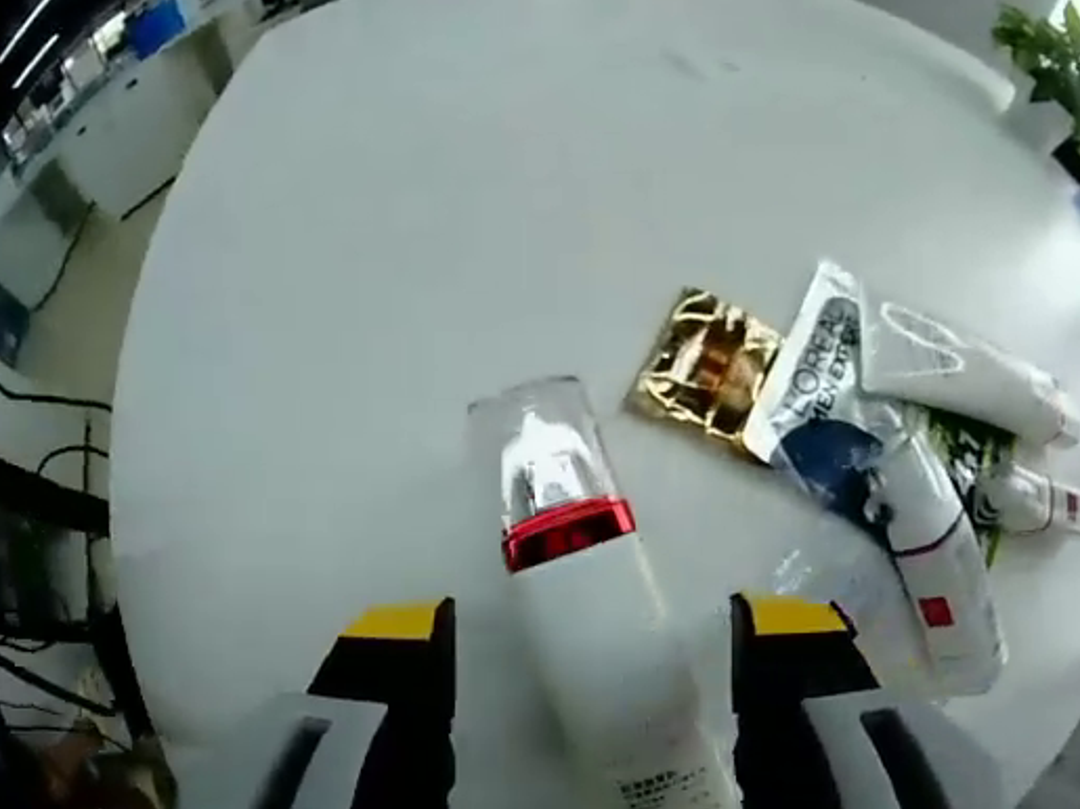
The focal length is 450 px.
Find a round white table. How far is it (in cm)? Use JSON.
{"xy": [430, 210], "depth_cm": 19.6}
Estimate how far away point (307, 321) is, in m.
0.173
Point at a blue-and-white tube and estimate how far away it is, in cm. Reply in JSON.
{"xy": [812, 367], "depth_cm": 16.8}
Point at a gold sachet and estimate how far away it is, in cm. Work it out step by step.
Location: (707, 369)
Edges: (655, 345), (763, 387)
Apparent size = sqrt((763 - 655)**2 + (387 - 345)**2) = 116 px
Real size ~ 4.6 cm
Depth = focal length * real size / apparent size = 450 * 4.6 / 116 = 17.8 cm
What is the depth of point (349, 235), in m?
0.191
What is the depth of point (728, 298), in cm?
18.1
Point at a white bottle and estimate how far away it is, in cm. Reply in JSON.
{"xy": [609, 671], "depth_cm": 9.7}
